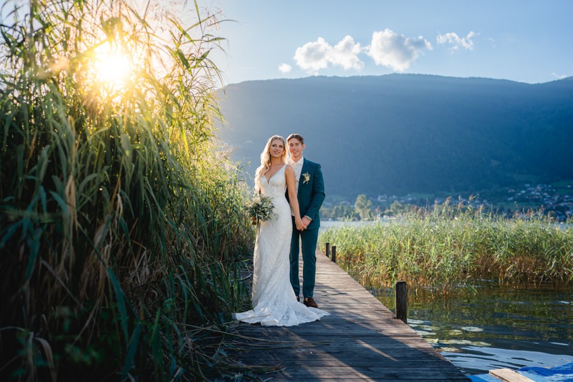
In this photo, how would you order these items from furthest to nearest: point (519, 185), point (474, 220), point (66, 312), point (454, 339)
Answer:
point (519, 185) → point (474, 220) → point (454, 339) → point (66, 312)

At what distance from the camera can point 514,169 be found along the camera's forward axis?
7031 cm

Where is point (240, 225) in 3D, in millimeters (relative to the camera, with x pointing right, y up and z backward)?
(-684, -514, -5867)

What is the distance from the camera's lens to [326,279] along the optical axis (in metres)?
6.17

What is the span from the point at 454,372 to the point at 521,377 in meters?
0.90

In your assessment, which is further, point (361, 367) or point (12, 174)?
point (361, 367)

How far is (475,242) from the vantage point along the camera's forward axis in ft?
29.4

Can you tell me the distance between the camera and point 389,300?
6980 mm

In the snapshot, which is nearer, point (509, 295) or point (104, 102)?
point (104, 102)

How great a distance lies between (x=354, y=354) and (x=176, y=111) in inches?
90.3

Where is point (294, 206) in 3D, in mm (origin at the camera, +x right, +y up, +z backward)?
(85, -166, -4223)

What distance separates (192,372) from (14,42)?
1906mm

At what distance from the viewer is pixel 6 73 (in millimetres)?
2064

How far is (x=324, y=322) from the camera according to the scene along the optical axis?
3762 mm

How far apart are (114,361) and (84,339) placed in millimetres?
174

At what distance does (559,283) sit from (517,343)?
172 inches

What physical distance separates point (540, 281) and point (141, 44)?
9.26 metres

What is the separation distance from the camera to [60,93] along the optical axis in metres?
2.08

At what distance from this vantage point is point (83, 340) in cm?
185

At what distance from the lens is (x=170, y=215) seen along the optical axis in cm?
242

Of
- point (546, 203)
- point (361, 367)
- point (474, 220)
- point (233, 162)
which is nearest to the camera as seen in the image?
point (361, 367)

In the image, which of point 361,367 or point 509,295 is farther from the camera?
point 509,295

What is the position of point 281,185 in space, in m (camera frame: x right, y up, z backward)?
(-0.05, 0.06, -4.18)
